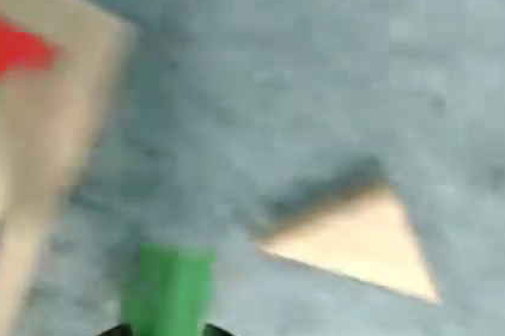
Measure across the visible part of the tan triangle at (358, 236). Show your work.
True span ≈ 2.3 cm
Edge pixels: (347, 275), (373, 186)
Span in the image = √((373 − 347)² + (275 − 186)²) = 93 px
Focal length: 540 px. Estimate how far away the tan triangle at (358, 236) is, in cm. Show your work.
Depth = focal length × true span / span in the image = 540 × 2.3 / 93 = 13.4 cm
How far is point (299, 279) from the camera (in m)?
0.142
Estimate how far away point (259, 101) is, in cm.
11.9
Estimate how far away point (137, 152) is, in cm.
12.7
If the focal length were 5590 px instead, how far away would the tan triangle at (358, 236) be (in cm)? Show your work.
Depth = focal length × true span / span in the image = 5590 × 2.3 / 93 = 138.2 cm
